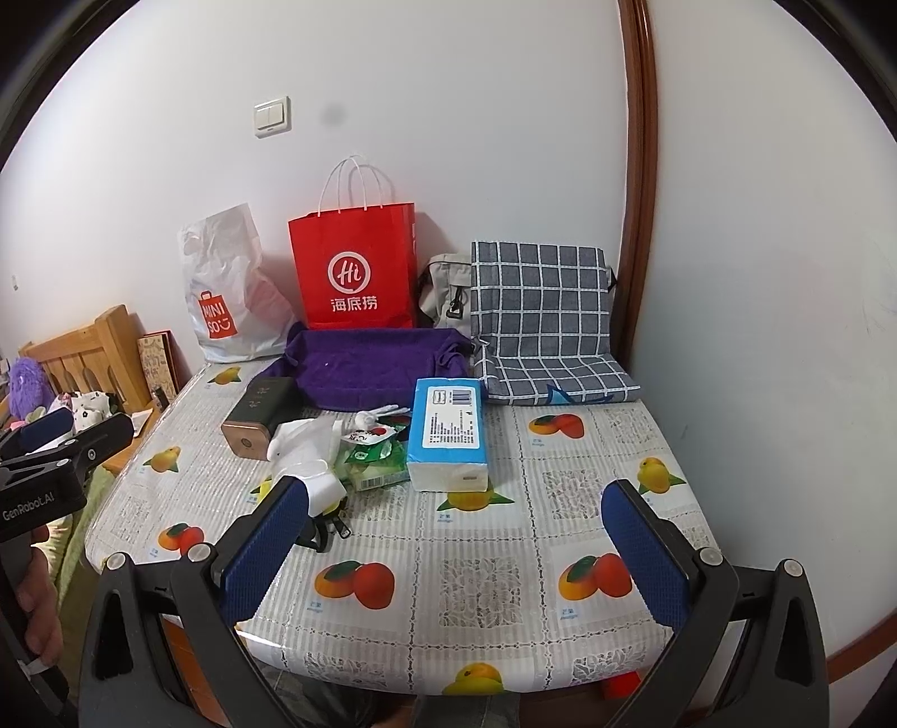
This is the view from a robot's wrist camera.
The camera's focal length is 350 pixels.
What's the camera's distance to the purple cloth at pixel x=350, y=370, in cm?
About 61.3 cm.
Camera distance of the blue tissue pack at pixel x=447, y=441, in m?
Roughly 0.388 m.
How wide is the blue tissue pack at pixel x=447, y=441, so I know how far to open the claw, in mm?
I'd estimate 88 mm.
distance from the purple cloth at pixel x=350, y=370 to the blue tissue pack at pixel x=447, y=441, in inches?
11.9 in
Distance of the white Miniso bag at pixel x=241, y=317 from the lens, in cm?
I'd say 56.8 cm.
